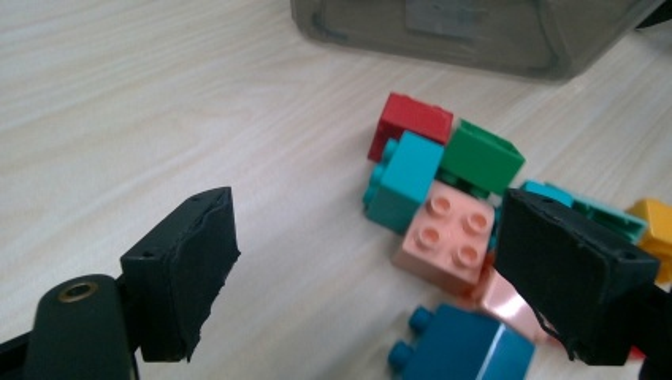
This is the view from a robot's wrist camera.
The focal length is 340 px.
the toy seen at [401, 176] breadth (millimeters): 23
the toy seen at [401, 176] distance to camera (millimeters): 139
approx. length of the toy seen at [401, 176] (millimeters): 41
